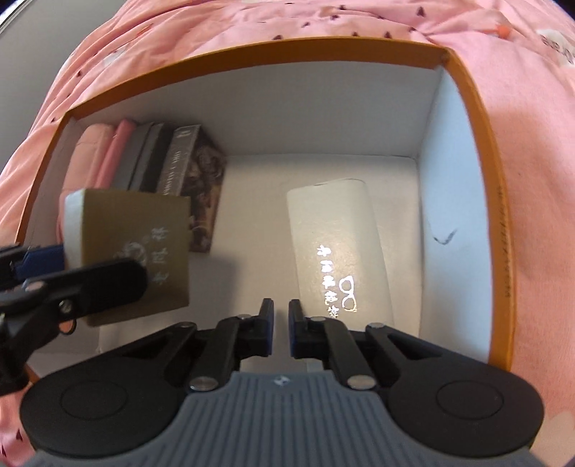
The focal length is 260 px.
- Give me the range from the camera to the spot at 198,290. (Unit: centimeters)
= 21.3
- Estimate the distance between the camera and the spot at 336,326. (Unit: centimeters)
= 9.3
- What is the depth value of the spot at 308,233 in centimeters?
= 16.3
